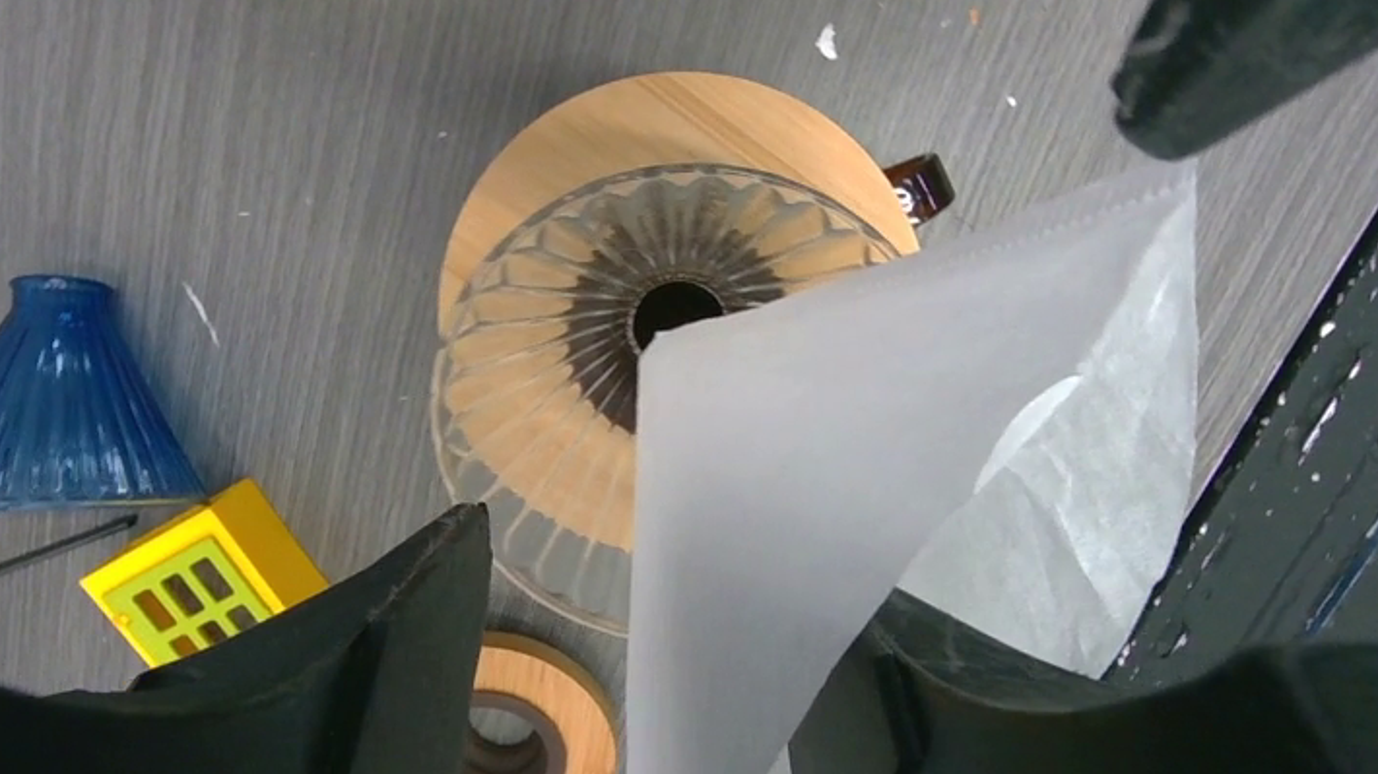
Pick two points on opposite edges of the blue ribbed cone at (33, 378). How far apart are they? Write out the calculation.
Real span: about 7.9 cm
Opposite edges: (29, 276), (39, 506)
Span in pixels = sqrt((39 - 29)^2 + (506 - 276)^2) = 230 px
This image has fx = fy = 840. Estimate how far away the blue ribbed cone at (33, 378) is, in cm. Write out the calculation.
Depth = focal length * real span / span in pixels = 840 * 7.9 / 230 = 28.9 cm
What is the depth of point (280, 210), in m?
0.30
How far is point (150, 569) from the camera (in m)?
0.31
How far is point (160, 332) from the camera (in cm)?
31.4
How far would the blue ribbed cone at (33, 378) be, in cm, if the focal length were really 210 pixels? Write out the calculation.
Depth = focal length * real span / span in pixels = 210 * 7.9 / 230 = 7.2 cm
